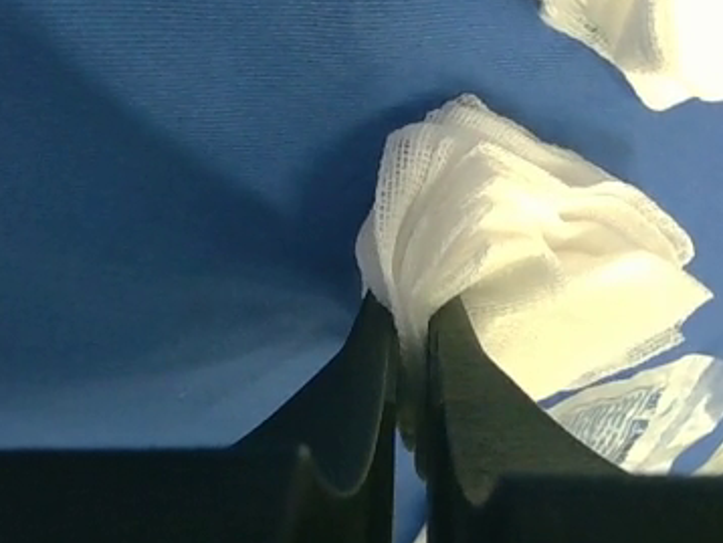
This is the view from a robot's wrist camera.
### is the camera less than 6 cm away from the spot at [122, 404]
No.

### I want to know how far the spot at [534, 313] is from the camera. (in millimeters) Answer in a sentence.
Relative to the camera, the spot at [534, 313] sits at a depth of 132 mm.

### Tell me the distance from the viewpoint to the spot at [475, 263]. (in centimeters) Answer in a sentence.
Looking through the camera, the spot at [475, 263] is about 12.0 cm away.

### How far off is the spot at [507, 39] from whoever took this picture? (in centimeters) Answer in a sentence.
The camera sees the spot at [507, 39] at a depth of 11.7 cm.

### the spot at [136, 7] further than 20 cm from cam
No.

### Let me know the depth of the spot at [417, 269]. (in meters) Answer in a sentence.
From the viewpoint of this photo, the spot at [417, 269] is 0.119 m away.

